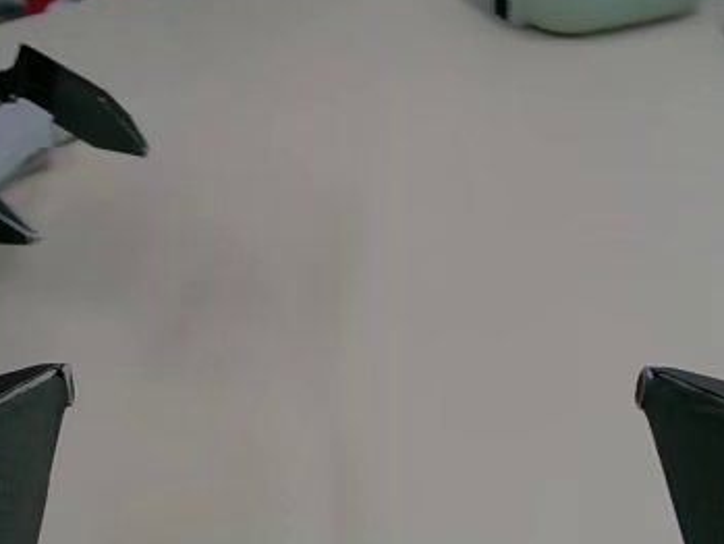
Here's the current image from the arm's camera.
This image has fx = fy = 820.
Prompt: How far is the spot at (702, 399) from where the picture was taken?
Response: 9.1 cm

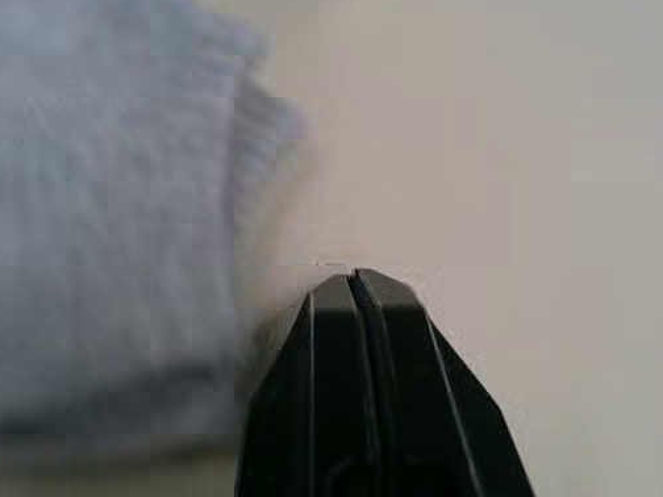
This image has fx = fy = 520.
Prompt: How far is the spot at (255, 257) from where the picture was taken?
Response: 9.2 cm

